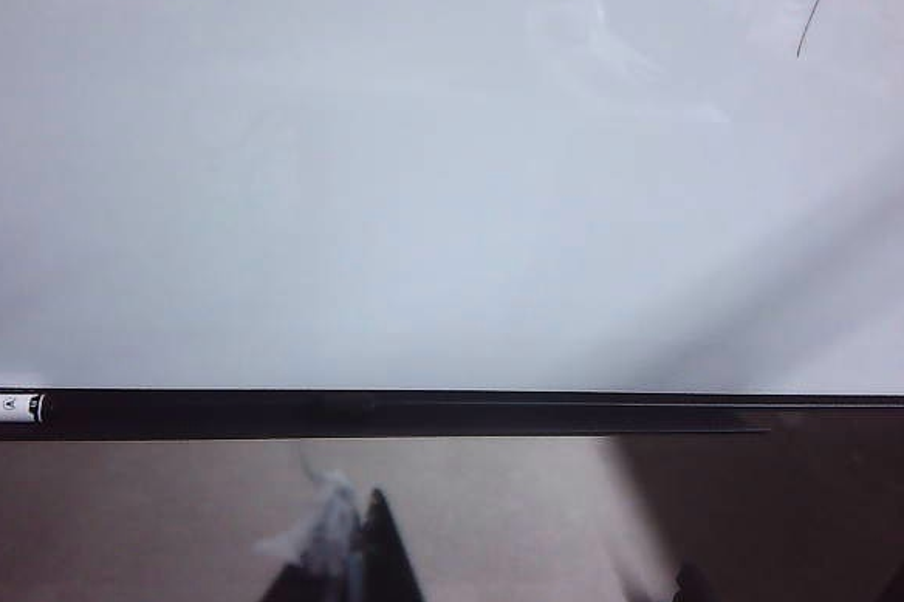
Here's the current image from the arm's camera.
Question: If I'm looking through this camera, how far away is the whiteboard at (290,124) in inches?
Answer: roughly 14.1 in

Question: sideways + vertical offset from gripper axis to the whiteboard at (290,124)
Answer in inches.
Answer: left 2.4 in; down 1.7 in

